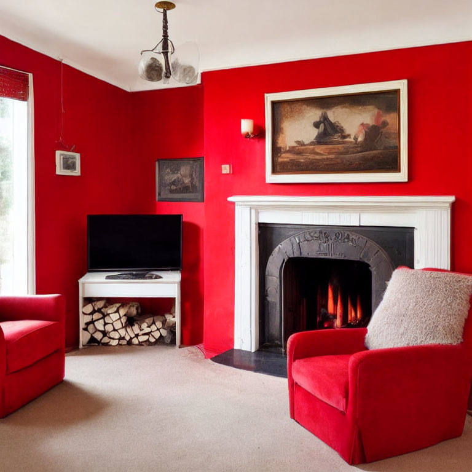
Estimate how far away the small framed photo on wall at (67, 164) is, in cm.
420.7
